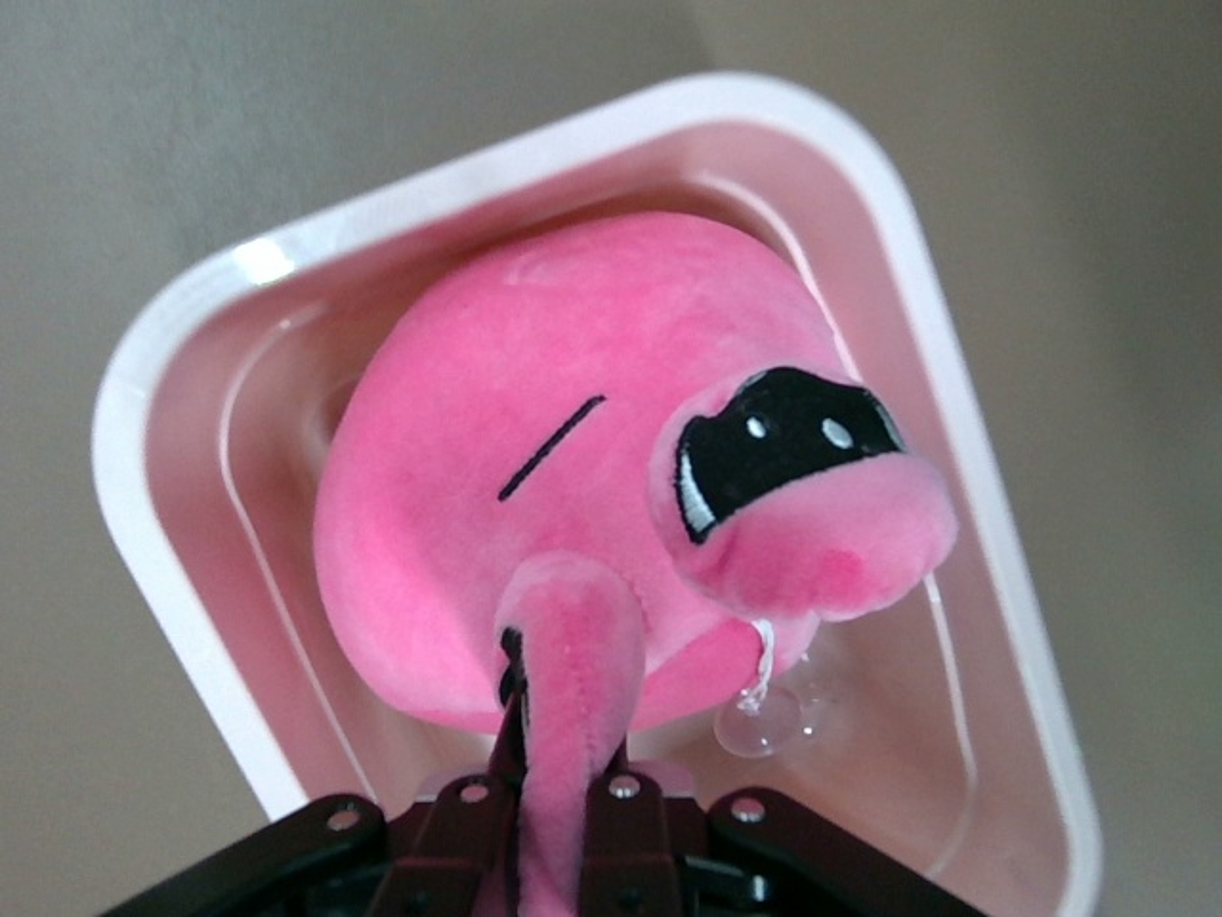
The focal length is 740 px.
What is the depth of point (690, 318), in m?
0.162
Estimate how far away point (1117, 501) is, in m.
0.418
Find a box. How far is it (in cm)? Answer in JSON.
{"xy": [940, 753], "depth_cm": 31.4}
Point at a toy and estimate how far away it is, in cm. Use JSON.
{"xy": [613, 453], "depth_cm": 15.7}
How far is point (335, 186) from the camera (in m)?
0.318
